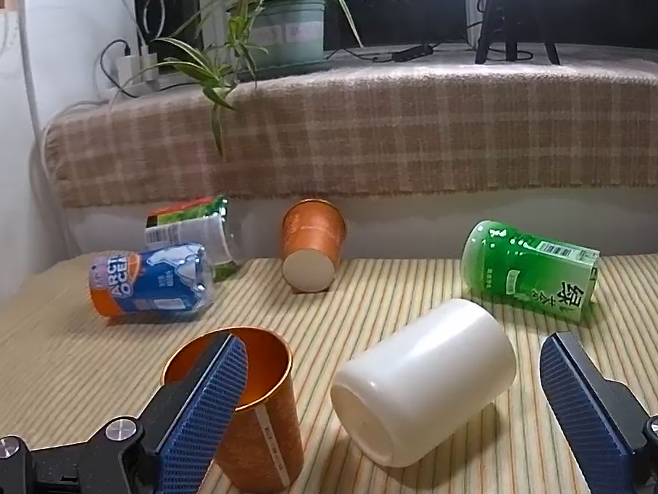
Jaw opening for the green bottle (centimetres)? 6.2 cm
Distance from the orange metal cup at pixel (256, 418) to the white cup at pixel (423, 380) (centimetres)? 8.8 cm
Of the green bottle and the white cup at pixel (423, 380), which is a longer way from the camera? the green bottle
